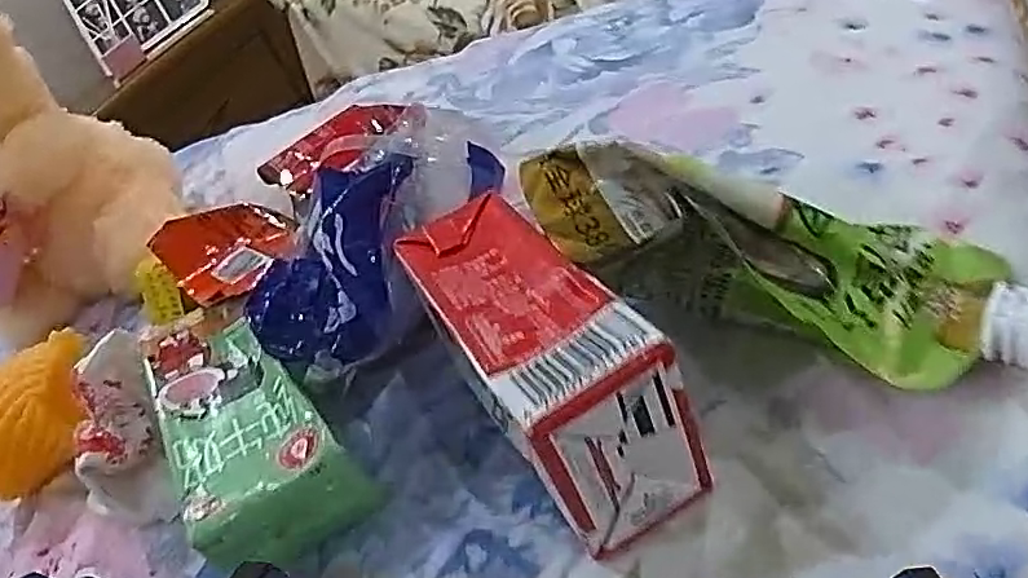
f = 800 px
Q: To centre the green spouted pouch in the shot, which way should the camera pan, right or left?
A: Right
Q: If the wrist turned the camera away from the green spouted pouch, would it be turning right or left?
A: Left
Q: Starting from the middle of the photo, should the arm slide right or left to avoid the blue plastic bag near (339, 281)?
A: Right
